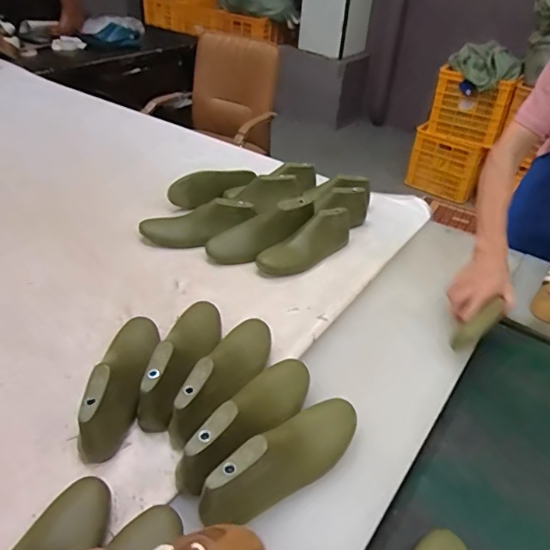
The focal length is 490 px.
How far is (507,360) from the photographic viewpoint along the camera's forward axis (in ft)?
3.047

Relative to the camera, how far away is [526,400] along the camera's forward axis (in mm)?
871

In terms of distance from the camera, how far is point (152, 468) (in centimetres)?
67.4

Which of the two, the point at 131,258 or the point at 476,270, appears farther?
the point at 131,258

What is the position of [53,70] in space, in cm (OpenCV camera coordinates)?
(-90.4, -83.5, 201.2)

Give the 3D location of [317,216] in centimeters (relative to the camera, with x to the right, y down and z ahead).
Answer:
(9.4, -13.0, 110.1)

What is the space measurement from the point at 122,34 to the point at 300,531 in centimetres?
223.9

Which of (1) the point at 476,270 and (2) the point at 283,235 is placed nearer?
(1) the point at 476,270

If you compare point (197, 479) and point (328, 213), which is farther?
point (328, 213)

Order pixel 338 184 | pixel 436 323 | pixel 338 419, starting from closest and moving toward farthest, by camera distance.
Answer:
pixel 338 419 → pixel 436 323 → pixel 338 184

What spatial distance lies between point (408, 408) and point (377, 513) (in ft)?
0.673

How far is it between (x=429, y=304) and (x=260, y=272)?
1.160ft

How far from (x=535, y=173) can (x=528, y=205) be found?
0.077m

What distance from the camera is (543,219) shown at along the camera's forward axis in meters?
1.199

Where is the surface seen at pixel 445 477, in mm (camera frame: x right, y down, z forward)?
(257, 305, 743)

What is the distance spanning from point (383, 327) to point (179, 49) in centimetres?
196.1

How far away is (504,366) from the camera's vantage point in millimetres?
919

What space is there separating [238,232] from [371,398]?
1.494 feet

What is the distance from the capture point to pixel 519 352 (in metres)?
0.953

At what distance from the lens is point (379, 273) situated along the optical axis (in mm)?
1071

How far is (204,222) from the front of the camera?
1.098 m

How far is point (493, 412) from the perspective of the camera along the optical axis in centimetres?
84.9

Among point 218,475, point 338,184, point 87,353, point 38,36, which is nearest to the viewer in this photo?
point 218,475
